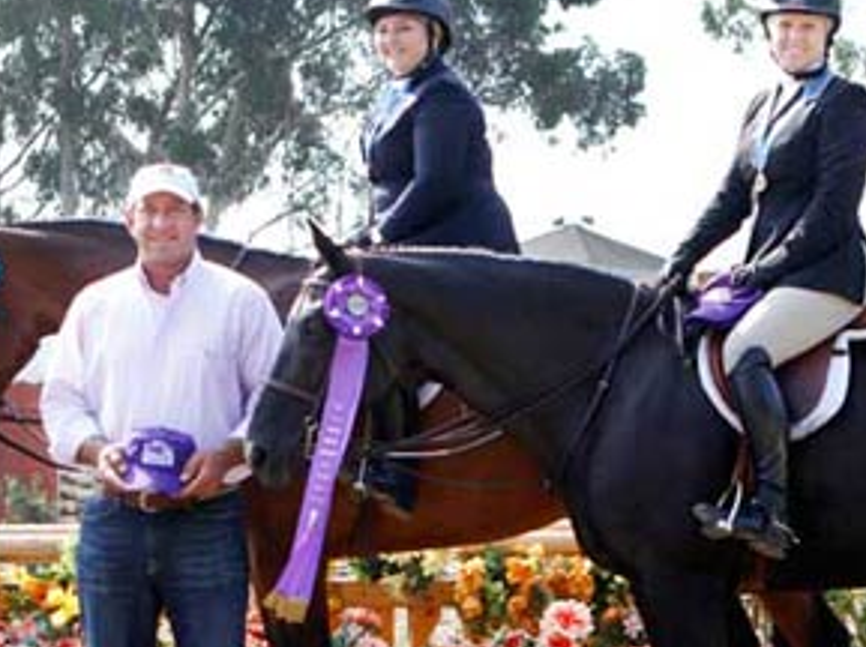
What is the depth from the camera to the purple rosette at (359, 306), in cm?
612.1
